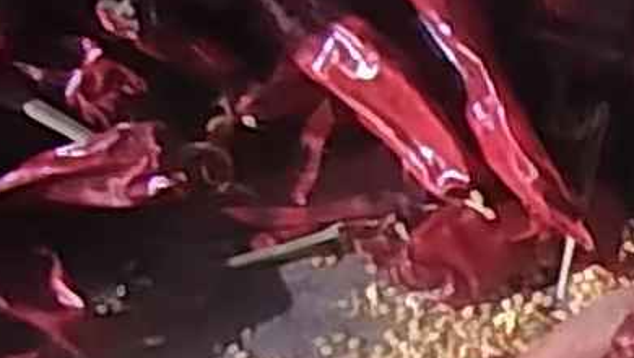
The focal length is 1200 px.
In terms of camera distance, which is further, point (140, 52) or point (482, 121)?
point (140, 52)

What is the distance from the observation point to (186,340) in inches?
16.94

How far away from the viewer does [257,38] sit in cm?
41.4

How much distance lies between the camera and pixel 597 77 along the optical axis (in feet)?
1.265

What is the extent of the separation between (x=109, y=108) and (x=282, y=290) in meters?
0.086

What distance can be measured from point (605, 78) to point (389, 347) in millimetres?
116

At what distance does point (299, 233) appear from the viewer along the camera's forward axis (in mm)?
437

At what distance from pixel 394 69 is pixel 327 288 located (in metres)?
0.087

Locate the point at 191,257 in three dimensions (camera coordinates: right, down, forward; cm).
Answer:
(-4.5, 2.8, 44.9)

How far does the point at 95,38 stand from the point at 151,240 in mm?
78

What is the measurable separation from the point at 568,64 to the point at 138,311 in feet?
0.572

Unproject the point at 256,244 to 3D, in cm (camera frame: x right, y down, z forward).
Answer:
(-2.1, 2.3, 44.2)

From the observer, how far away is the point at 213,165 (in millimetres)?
410

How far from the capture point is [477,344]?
404mm

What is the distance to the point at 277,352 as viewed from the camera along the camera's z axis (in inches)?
16.51

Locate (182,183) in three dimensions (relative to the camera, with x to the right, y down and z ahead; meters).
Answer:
(-0.044, 0.001, 0.413)

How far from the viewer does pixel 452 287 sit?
407 millimetres

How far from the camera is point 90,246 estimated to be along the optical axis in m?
0.461

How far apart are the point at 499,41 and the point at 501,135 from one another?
4.2 cm

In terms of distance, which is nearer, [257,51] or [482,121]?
[482,121]
